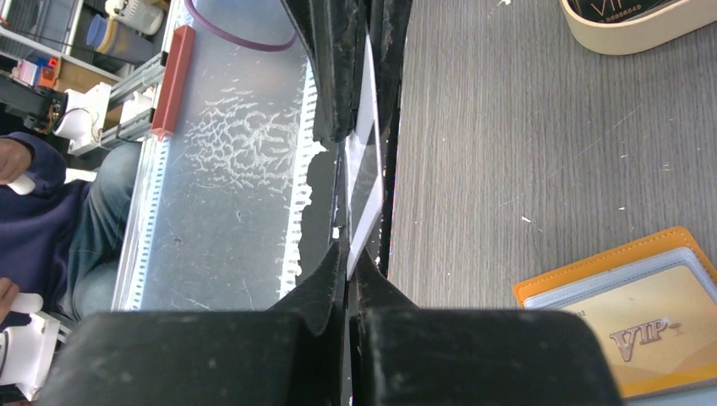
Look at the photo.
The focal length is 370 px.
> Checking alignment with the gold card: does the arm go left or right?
Right.
